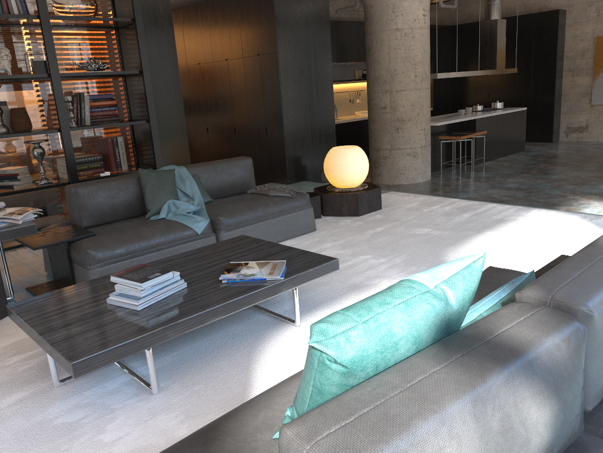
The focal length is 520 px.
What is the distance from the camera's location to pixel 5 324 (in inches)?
125

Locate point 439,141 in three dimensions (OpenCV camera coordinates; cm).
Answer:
(260, -160, 988)

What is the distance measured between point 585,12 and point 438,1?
344 cm

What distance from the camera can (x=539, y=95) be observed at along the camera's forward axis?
497 inches

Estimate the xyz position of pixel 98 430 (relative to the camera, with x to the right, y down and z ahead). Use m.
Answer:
(-0.80, 0.81, 2.07)

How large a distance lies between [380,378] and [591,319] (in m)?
0.64

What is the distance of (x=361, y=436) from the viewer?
2.94 ft

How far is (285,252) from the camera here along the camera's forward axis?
3.13 metres

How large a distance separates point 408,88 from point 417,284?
7813mm

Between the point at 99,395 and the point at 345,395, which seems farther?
the point at 99,395

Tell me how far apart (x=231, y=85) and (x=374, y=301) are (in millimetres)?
6822

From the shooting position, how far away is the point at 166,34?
5573 millimetres

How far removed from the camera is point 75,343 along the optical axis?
2147 mm

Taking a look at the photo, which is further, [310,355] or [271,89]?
[271,89]

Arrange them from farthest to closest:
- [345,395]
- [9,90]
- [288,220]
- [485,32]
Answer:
1. [485,32]
2. [9,90]
3. [288,220]
4. [345,395]

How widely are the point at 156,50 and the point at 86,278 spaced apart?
3.03 meters

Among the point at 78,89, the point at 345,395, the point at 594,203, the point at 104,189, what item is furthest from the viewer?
the point at 594,203

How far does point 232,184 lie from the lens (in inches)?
185

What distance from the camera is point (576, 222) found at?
4394 mm

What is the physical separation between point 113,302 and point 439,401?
1928mm

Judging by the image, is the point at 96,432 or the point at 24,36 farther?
the point at 24,36

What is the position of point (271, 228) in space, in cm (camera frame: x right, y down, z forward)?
(-25, 2, 436)

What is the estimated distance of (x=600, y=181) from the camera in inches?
315
